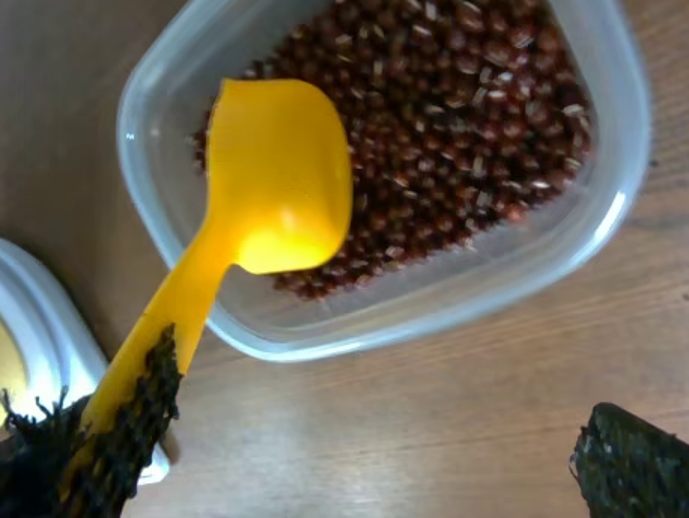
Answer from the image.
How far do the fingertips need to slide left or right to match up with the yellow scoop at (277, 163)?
Left: 25 millimetres.
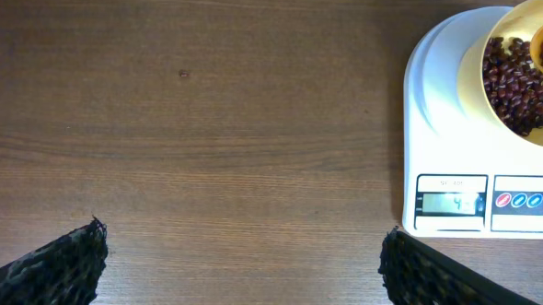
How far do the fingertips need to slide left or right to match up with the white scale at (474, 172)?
Right: 217 millimetres.
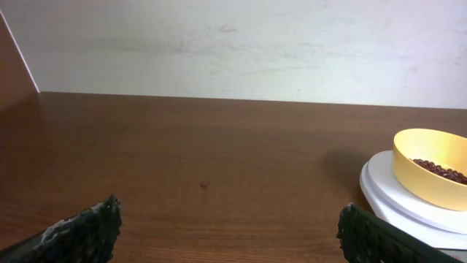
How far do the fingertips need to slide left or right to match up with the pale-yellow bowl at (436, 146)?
Right: 283 millimetres.
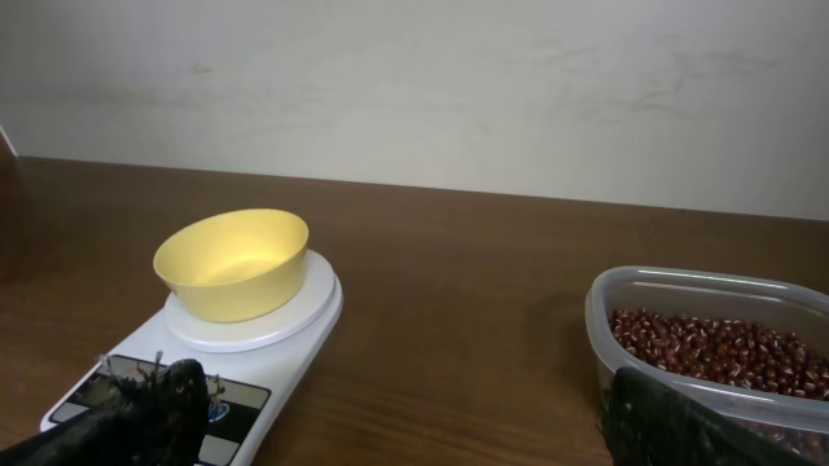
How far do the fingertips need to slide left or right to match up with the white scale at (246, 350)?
Left: 124 millimetres.
